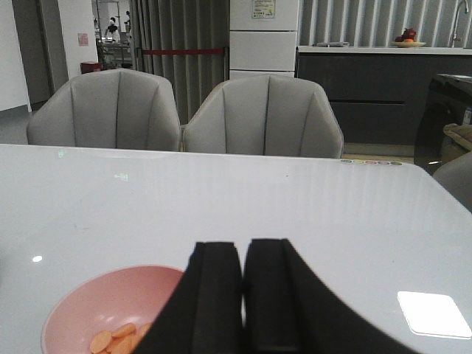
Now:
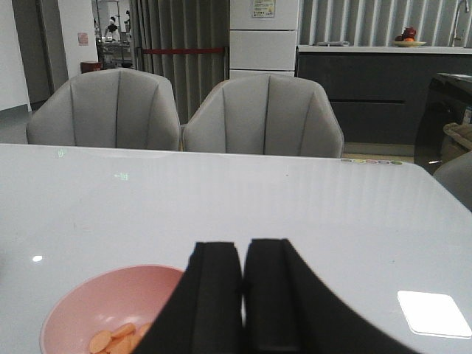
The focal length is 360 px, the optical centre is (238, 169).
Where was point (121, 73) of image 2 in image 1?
[121, 73]
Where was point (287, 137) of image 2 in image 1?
[287, 138]
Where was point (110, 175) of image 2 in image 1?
[110, 175]
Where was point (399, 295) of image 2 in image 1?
[399, 295]
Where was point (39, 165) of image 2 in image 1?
[39, 165]
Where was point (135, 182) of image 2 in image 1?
[135, 182]
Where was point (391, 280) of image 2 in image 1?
[392, 281]
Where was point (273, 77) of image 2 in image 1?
[273, 77]
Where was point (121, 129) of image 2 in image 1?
[121, 129]
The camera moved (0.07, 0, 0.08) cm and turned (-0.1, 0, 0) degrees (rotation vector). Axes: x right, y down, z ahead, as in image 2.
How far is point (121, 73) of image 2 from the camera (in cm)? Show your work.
Same point in image 1: (121, 73)
Lens distortion: small
Corrected for the turn = (121, 73) rotated by (0.1, 0, 0) degrees = (121, 72)
Parallax in y = 72 - 73 = -1 px, too small to triangulate
Depth by eye ≈ 121.2 cm
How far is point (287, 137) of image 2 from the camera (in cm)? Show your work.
Same point in image 1: (287, 138)
Lens distortion: small
Corrected for the turn = (287, 138) rotated by (0.1, 0, 0) degrees = (287, 137)
Parallax in x = 287 - 287 = 0 px, too small to triangulate
Depth by eye ≈ 112.2 cm
